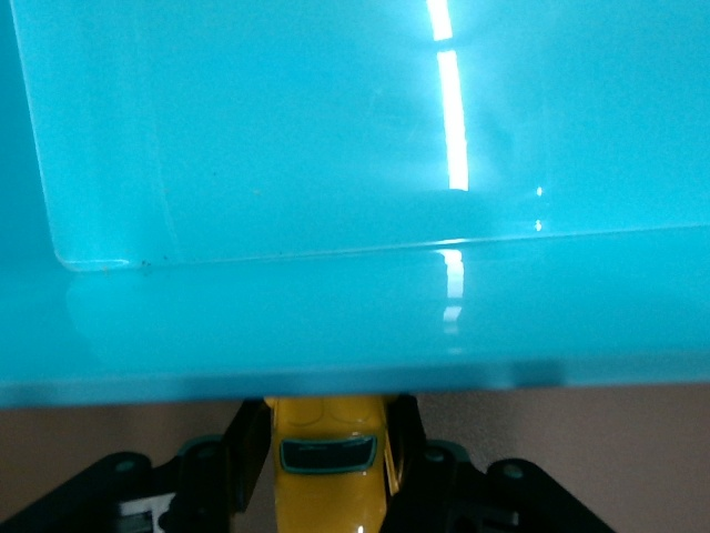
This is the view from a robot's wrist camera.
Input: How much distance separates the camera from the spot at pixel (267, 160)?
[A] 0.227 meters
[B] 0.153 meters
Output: B
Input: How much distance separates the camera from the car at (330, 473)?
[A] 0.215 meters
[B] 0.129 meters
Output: B
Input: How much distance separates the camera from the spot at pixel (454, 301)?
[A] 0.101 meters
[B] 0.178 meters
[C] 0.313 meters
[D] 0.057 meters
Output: A
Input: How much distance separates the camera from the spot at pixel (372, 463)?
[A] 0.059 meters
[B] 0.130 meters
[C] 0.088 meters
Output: B
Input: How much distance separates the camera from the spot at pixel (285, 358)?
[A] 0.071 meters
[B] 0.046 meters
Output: A
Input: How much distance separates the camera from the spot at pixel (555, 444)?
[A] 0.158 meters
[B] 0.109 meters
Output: A
